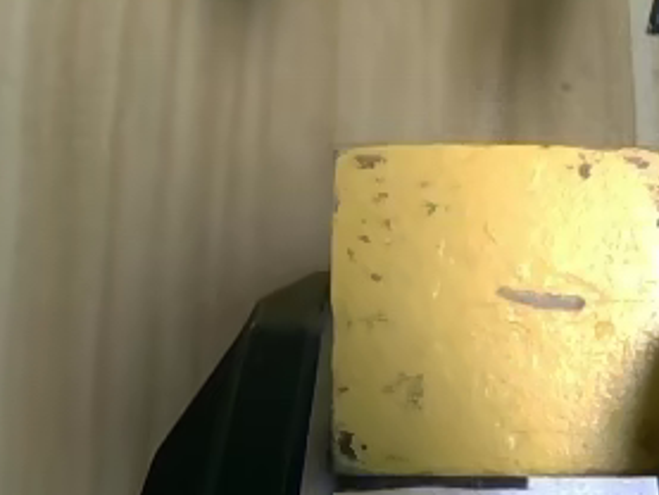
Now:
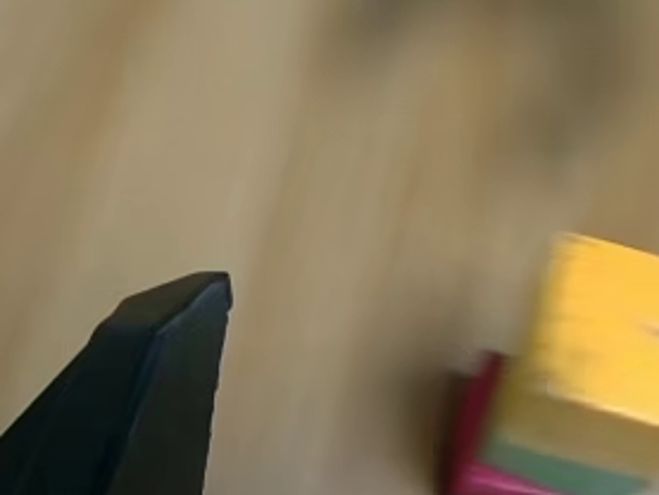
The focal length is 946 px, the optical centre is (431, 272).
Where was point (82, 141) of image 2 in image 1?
out of view
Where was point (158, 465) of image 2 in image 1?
on the gripper
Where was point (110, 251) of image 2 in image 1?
out of view
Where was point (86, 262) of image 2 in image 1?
out of view
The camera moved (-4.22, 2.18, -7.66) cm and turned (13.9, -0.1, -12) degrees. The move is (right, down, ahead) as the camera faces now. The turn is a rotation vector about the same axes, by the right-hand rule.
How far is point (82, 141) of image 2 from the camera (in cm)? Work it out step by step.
In image 1: out of view, so can't triangulate
Depth: about 33.6 cm
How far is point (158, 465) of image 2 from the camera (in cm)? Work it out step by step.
In image 1: it moves with the camera, so can't triangulate
Depth: about 9.4 cm
